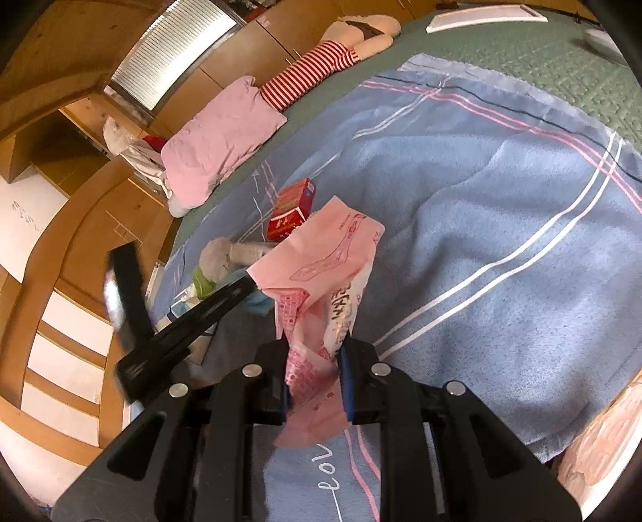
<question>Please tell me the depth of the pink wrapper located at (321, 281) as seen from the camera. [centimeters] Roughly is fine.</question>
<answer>12 centimeters</answer>
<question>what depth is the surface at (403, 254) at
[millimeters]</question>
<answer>210 millimeters</answer>
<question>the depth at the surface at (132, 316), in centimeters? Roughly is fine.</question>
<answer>14 centimeters</answer>
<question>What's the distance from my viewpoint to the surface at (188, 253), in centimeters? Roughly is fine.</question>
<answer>60 centimeters</answer>
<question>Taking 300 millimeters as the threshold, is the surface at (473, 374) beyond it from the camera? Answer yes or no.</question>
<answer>No</answer>
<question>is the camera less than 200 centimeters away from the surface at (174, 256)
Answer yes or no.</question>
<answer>Yes</answer>
